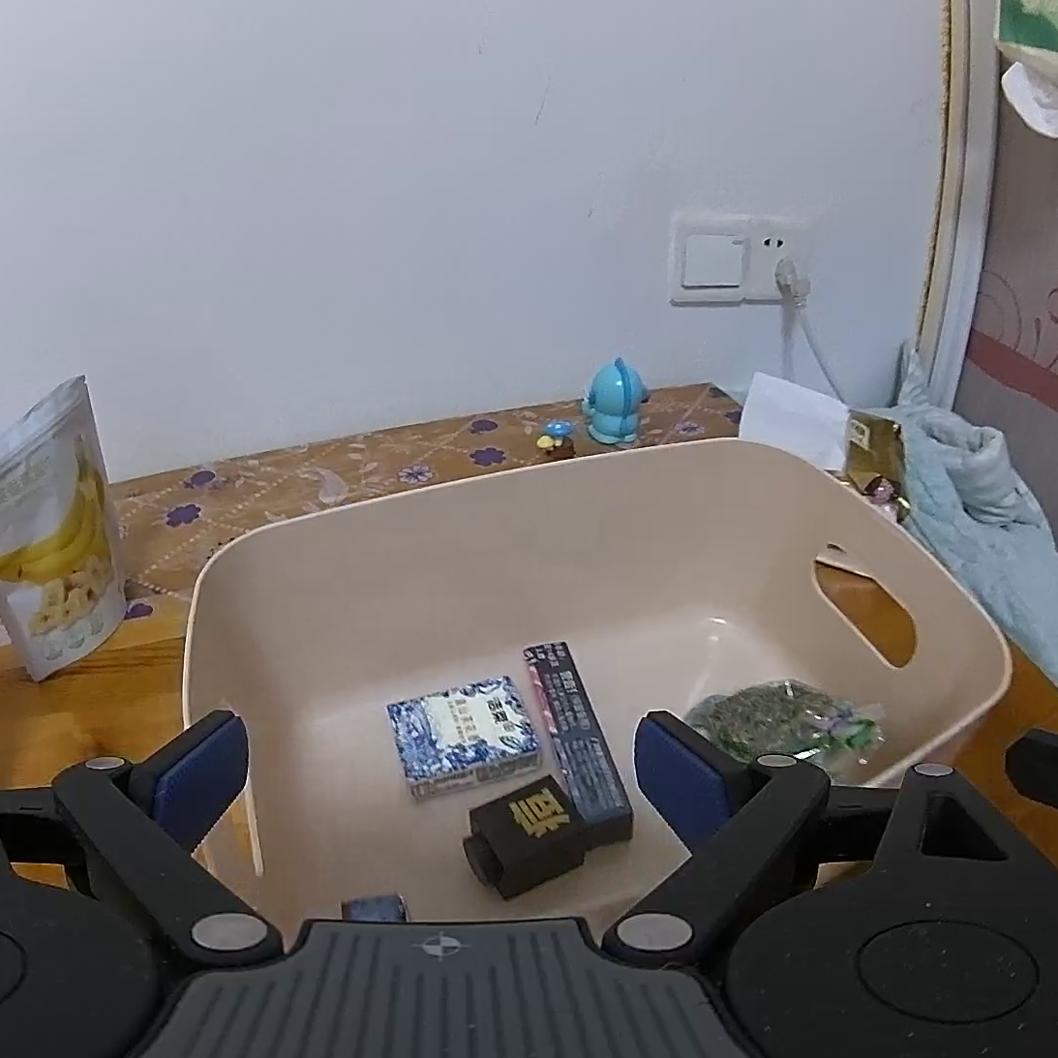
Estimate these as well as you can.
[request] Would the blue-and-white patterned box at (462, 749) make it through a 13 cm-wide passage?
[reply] yes
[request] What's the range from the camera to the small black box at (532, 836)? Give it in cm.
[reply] 27.2 cm
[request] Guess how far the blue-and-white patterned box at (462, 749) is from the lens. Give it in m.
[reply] 0.324 m
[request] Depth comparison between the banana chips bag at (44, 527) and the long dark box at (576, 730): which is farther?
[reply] the banana chips bag
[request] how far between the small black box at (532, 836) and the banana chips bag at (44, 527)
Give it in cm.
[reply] 31.5 cm
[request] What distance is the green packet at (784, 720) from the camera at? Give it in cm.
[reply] 27.6 cm
